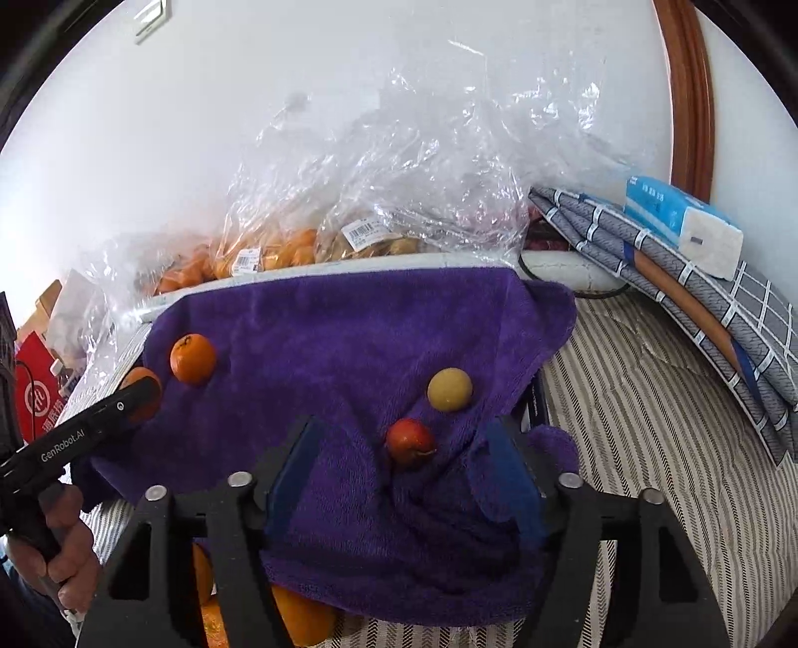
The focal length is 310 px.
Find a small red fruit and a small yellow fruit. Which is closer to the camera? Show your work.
Small red fruit: at (411, 446), depth ≈ 13.4 cm
Small yellow fruit: at (450, 390), depth ≈ 15.5 cm
Depths: 13.4 < 15.5
Closer: small red fruit
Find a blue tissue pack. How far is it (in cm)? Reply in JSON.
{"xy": [649, 206], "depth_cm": 22.2}
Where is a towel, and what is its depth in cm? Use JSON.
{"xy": [378, 541], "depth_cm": 11.4}
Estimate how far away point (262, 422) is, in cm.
17.2
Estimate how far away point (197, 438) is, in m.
0.170
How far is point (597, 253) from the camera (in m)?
0.206
